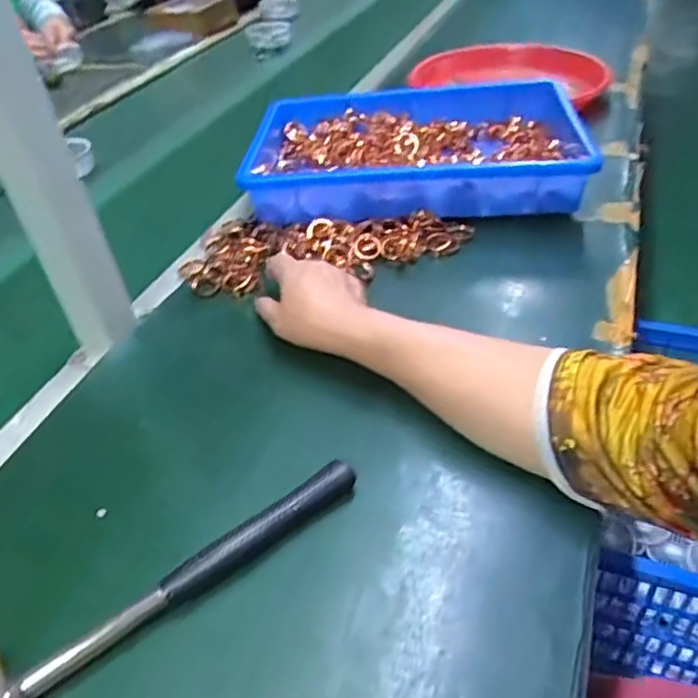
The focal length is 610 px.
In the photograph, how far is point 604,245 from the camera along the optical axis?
635mm

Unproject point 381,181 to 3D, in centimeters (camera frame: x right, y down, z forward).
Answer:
(3.3, -16.7, 60.9)

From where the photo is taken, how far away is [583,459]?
0.36 meters

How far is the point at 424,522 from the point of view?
38.6cm

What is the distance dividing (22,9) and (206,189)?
1.868 feet

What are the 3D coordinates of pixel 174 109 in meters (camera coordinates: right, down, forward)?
(-0.342, -0.469, 1.194)

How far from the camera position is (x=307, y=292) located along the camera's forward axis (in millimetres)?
486

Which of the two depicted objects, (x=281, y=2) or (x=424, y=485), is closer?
(x=424, y=485)

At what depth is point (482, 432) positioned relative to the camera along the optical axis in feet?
1.35

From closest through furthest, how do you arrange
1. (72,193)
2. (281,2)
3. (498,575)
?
(498,575)
(72,193)
(281,2)

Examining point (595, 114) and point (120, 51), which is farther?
point (120, 51)

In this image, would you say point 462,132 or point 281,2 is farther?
point 281,2

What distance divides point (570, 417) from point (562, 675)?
140 millimetres

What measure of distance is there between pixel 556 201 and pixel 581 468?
0.36m

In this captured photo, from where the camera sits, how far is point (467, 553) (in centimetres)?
36.8

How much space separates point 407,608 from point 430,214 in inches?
15.95

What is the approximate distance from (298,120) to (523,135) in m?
0.28

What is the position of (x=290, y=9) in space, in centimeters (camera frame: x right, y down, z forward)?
(-11.7, -68.6, 123.1)

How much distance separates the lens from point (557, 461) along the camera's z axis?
0.38 m

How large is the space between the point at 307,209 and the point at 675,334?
2.317 ft

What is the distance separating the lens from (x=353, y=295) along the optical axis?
480mm

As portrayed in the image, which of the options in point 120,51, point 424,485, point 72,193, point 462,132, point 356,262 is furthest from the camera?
point 120,51

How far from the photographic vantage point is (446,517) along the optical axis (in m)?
0.39
